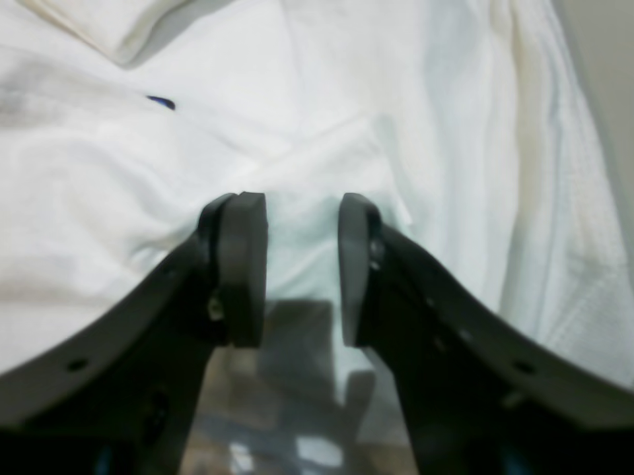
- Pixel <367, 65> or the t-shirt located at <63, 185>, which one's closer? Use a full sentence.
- Looking at the t-shirt located at <63, 185> and pixel <367, 65>, the camera sits closer to the t-shirt located at <63, 185>.
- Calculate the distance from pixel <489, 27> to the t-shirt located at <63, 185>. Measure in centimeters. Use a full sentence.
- The distance from pixel <489, 27> to the t-shirt located at <63, 185> is 16.8 centimetres.
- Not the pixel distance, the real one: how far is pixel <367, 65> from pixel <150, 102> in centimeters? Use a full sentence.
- The direct distance between pixel <367, 65> and pixel <150, 102> works out to 7.9 centimetres.
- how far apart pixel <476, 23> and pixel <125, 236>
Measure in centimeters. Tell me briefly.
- The straight-line distance between pixel <476, 23> and pixel <125, 236> is 15.4 centimetres.
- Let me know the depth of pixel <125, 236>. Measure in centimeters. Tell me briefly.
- The depth at pixel <125, 236> is 11.4 centimetres.
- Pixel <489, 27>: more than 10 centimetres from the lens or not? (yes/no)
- Yes
